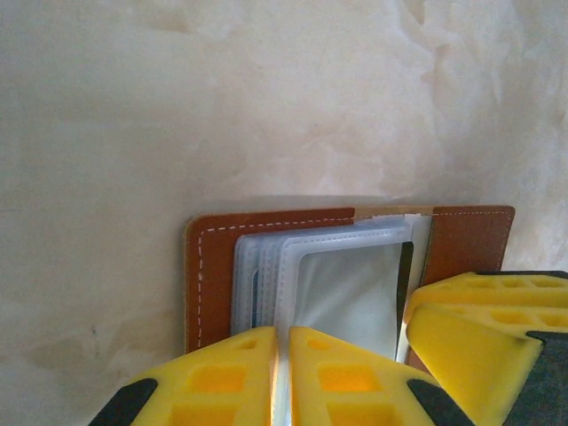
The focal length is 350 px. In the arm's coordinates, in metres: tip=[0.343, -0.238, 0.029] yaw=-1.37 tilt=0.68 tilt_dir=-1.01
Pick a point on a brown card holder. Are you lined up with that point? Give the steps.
Brown card holder: pixel (468, 234)
Where the gripper would land if it went straight down: (252, 321)
Gap right in the image ≈ 0.100 m
Gap up in the image ≈ 0.013 m
Image right, in the arm's axes = (cos(yaw), sin(yaw)) = (cos(-1.37), sin(-1.37)) = (0.199, -0.980)
Image up, in the arm's axes = (-sin(yaw), cos(yaw)) = (0.980, 0.199)
Move = gap right × image right + gap up × image up = 0.100 × (0.199, -0.980) + 0.013 × (0.980, 0.199) = (0.033, -0.095) m
Goal = tip + move = (0.343, -0.238) + (0.033, -0.095) = (0.376, -0.333) m
Length of the move = √(0.033² + (-0.095)²) = 0.101 m
Lined up (within 0.02 m)? 0.101 ≥ 0.02, so no
